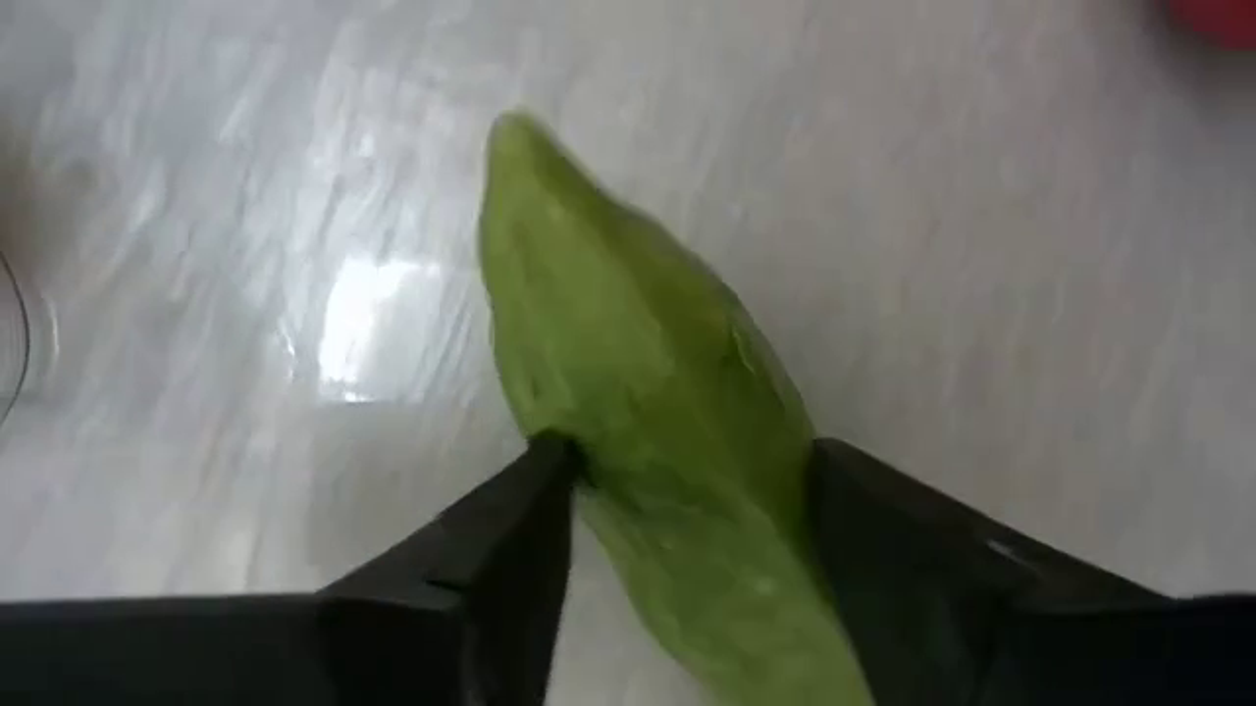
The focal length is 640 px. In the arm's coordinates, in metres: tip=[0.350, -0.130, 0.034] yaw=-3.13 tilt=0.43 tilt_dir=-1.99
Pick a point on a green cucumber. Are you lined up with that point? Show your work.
Green cucumber: pixel (658, 422)
Spot straight below the gripper: (693, 470)
Gap right in the picture ≈ -0.008 m
Gap up in the picture ≈ 0.008 m
Picture right, in the arm's axes = (cos(yaw), sin(yaw)) = (cos(-3.13), sin(-3.13)) = (-1.000, -0.012)
Picture up, in the arm's axes = (-sin(yaw), cos(yaw)) = (0.012, -1.000)
Move = gap right * picture right + gap up * picture up = -0.008 * (-1.000, -0.012) + 0.008 * (0.012, -1.000) = (0.008, -0.008) m
New position = tip + move = (0.350, -0.130) + (0.008, -0.008) = (0.358, -0.138) m
Distance to move = sqrt(0.008^2 + (-0.008)^2) = 0.011 m
Lined up (within 0.02 m)? 0.011 < 0.02, so yes
